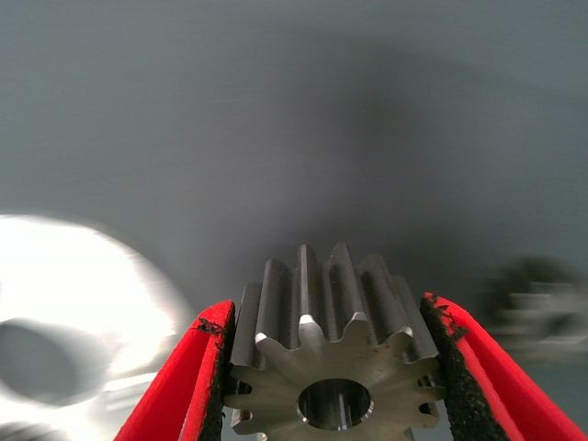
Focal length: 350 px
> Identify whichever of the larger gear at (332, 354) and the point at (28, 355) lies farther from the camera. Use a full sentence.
Comparing the larger gear at (332, 354) with the point at (28, 355), the object at greater depth is the point at (28, 355).
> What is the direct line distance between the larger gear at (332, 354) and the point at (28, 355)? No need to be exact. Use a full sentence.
In the real scene, the larger gear at (332, 354) and the point at (28, 355) are separated by 0.16m, point to point.
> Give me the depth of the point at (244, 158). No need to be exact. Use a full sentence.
In camera coordinates, the point at (244, 158) has a depth of 0.14m.
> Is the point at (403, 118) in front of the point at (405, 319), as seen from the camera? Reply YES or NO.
NO
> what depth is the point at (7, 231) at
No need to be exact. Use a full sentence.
Measured from the camera, the point at (7, 231) is 0.14m away.
